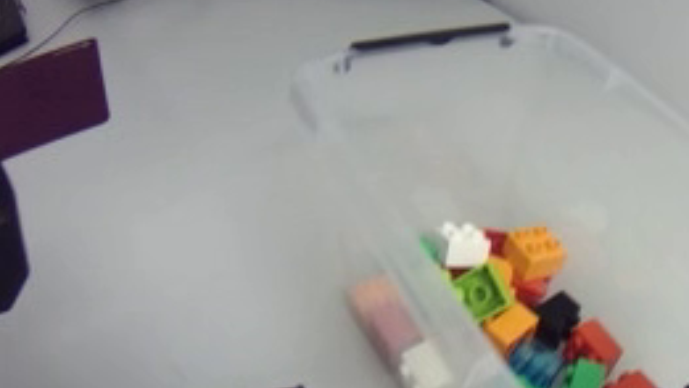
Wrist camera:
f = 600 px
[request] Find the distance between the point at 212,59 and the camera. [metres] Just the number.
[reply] 0.728
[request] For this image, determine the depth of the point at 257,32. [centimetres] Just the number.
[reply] 78.2
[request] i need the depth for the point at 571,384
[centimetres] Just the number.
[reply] 32.9
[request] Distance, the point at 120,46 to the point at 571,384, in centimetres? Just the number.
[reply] 70.7
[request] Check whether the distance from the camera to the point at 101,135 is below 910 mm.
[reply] yes
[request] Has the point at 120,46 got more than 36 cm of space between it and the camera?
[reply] yes
